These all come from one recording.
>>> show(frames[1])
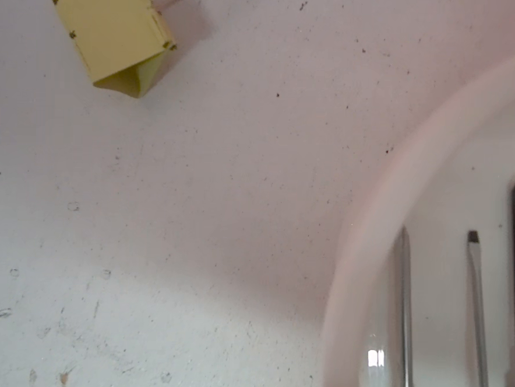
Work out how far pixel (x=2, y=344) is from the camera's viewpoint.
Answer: 178 mm, roughly.
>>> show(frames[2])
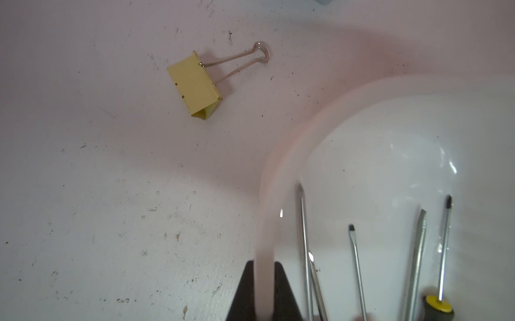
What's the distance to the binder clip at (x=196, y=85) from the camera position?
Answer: The camera is 184 mm from the binder clip at (x=196, y=85).
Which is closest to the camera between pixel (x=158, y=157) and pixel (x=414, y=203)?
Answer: Pixel (x=414, y=203) is closer.
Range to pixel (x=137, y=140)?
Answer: Approximately 207 mm.
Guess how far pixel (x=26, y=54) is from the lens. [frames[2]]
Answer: It's roughly 227 mm from the lens.
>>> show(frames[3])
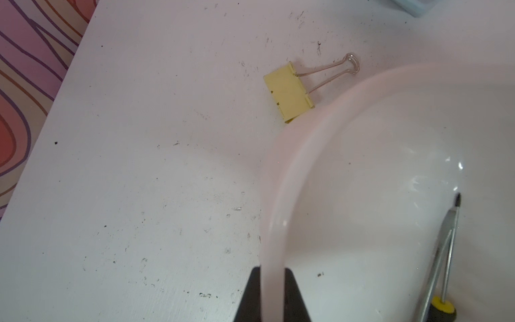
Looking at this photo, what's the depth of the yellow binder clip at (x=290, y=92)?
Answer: The yellow binder clip at (x=290, y=92) sits about 216 mm away.
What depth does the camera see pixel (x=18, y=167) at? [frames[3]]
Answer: It's 349 mm away.
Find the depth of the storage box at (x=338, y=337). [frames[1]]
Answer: Somewhere near 76 mm.
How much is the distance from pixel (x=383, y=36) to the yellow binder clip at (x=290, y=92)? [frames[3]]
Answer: I get 121 mm.
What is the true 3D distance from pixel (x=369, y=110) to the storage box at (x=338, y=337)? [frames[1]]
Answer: ~112 mm
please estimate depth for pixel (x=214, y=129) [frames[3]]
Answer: Roughly 251 mm.
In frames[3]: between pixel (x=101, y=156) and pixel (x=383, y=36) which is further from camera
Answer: It would be pixel (x=101, y=156).
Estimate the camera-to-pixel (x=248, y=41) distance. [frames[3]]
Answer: The depth is 260 mm.
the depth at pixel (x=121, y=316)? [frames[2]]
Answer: I'd estimate 188 mm.
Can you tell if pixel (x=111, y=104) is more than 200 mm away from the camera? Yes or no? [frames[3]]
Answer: Yes.
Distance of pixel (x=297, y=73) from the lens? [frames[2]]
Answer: 204 mm.
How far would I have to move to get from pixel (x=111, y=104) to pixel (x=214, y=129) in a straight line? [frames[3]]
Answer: approx 138 mm
